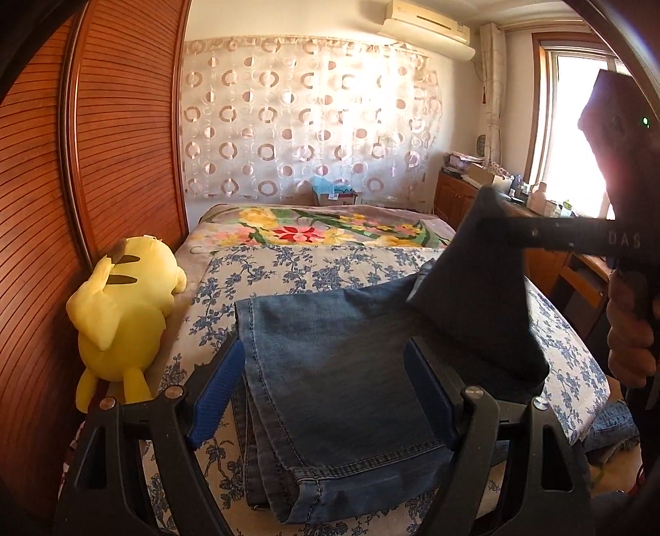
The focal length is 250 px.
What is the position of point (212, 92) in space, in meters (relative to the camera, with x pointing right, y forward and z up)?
(-0.891, 1.512, 1.490)

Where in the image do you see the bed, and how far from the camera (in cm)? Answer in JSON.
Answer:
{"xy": [297, 264], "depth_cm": 43.8}

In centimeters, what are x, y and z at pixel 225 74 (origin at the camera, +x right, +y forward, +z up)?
(-77.8, 144.2, 162.6)

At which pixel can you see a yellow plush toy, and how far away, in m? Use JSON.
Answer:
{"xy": [124, 313], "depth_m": 0.414}

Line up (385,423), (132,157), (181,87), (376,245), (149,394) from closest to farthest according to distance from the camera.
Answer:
(385,423) → (149,394) → (132,157) → (376,245) → (181,87)

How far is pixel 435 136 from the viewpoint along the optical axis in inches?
75.60

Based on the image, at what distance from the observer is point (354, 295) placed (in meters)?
0.290

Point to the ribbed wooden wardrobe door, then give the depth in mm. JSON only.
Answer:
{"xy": [124, 144], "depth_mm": 561}

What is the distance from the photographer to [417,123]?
1850 millimetres

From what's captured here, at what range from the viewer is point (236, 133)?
69.32 inches

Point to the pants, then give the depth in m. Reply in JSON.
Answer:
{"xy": [342, 371], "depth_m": 0.224}

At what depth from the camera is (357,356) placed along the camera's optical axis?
9.48 inches

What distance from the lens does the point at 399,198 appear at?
7.305 feet

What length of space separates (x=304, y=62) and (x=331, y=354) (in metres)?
2.191

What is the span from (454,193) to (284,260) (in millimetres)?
2094

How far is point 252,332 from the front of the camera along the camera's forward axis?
0.223 meters

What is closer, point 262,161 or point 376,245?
point 376,245

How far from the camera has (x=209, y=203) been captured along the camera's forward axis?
2041mm

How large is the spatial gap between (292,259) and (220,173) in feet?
6.199

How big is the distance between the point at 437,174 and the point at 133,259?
8.095 ft

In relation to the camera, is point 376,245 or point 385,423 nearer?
point 385,423
